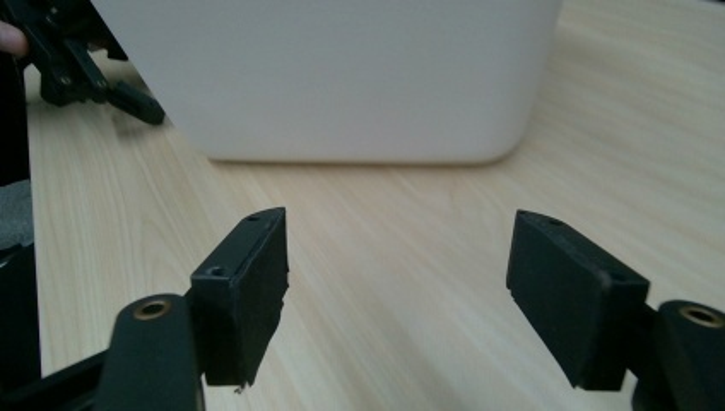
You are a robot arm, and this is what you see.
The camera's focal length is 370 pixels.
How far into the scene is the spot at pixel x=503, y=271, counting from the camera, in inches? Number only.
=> 7.9
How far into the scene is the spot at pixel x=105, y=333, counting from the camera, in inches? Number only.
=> 8.0
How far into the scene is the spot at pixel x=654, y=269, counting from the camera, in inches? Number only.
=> 7.5
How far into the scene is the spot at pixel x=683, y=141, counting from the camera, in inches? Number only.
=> 9.6
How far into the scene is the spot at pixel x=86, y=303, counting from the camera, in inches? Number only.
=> 8.5
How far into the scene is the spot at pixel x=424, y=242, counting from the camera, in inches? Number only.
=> 8.6
